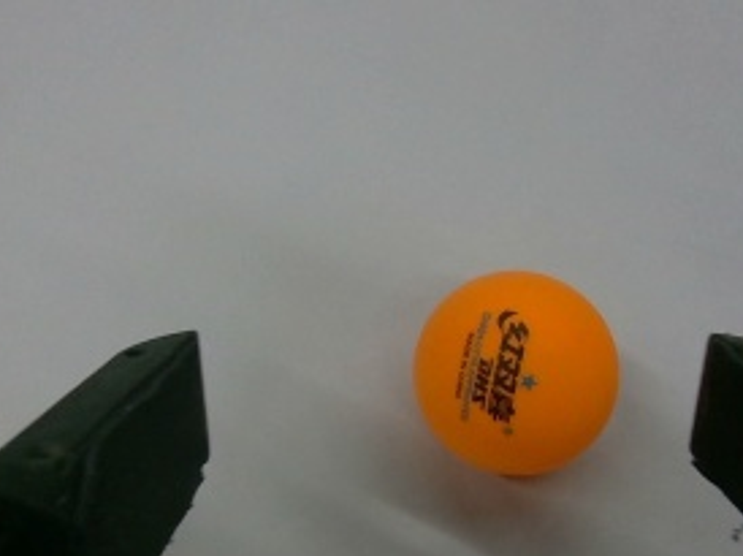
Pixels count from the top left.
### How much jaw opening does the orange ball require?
3.6cm

